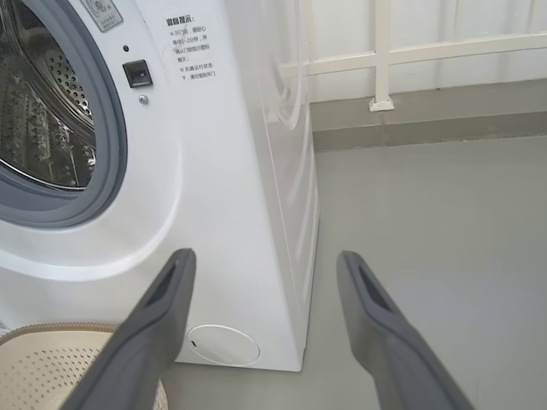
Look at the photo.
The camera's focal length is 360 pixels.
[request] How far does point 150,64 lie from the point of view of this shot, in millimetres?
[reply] I'd estimate 299 millimetres.
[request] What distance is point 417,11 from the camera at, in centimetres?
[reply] Close to 92.8 centimetres.
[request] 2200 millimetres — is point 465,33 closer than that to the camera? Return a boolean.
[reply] true
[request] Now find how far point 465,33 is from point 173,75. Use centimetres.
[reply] That's roughly 95.0 centimetres.
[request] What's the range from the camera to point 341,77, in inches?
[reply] About 42.8 inches from the camera.
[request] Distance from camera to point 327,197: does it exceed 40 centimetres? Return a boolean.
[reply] true
